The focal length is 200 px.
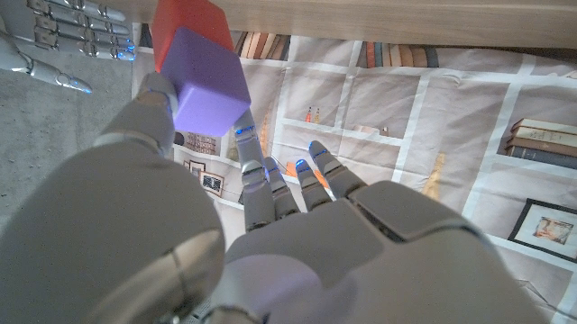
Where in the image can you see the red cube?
(185, 27)

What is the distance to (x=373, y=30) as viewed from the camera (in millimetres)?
441

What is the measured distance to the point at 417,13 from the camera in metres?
0.350

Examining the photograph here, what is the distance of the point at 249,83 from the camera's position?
64.0cm

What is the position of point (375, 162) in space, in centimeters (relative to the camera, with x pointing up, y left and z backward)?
(1.0, -23.5, -51.8)

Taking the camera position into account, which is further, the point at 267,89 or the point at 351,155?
the point at 267,89

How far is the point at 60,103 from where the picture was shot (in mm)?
645

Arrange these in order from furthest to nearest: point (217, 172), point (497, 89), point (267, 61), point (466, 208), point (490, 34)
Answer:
point (217, 172), point (267, 61), point (466, 208), point (497, 89), point (490, 34)

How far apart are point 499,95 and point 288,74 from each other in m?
0.477

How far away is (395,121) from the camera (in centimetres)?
48.7

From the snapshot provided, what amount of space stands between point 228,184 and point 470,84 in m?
0.698

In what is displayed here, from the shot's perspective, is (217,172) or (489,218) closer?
(489,218)

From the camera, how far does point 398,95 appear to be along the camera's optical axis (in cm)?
47.8

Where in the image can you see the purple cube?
(208, 88)

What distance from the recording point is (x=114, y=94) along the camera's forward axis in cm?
78.3

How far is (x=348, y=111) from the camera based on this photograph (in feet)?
1.746

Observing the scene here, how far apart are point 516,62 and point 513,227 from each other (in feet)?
1.016

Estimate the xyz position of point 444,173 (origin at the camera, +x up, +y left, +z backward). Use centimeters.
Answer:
(-1.4, -37.1, -46.7)

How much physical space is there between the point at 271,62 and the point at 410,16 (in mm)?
358
